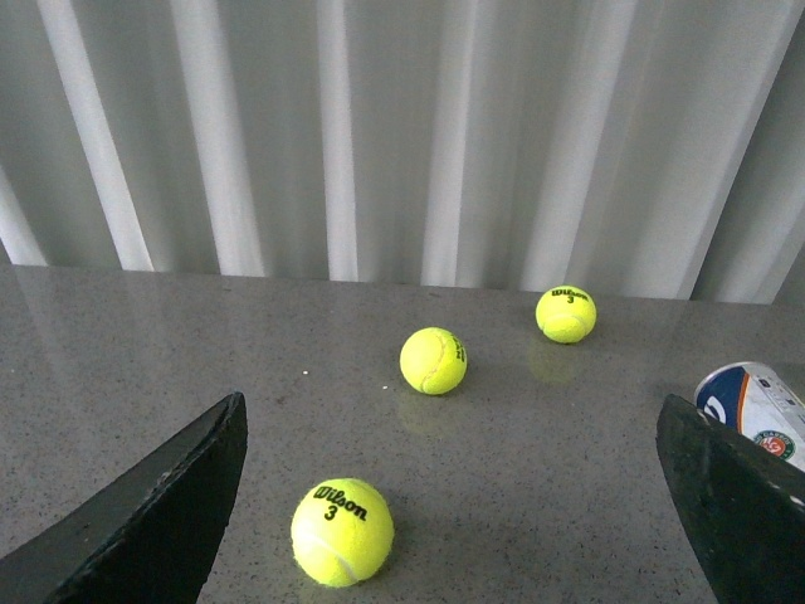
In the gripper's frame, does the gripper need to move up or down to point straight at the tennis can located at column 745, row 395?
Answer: Down
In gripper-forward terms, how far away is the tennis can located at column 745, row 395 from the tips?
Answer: 0.228 meters
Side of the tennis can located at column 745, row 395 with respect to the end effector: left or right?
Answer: Right
